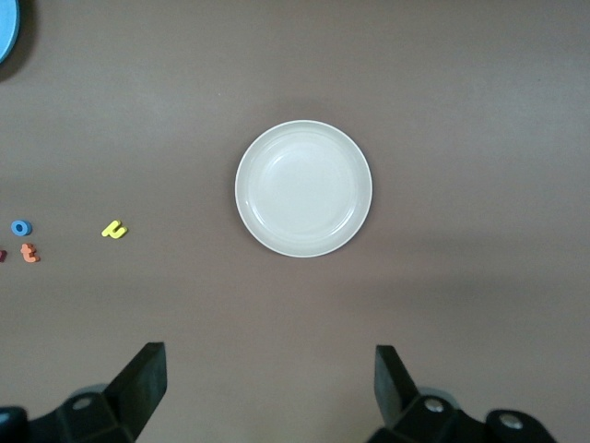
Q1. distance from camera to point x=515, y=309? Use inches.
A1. 22.4 in.

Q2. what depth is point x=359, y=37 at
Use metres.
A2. 0.498 m.

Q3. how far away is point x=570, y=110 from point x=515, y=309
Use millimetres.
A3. 311 mm.

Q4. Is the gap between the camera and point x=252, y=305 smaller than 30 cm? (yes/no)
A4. No.

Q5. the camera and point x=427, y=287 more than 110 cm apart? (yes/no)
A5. No.

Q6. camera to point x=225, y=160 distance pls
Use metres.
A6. 0.534 m.

